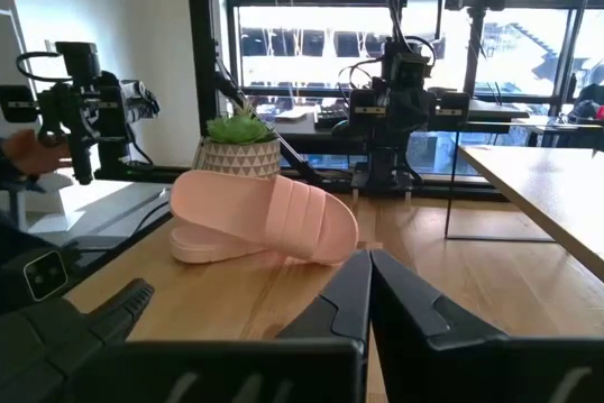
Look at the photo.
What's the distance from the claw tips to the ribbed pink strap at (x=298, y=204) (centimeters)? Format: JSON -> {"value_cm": 35.2}
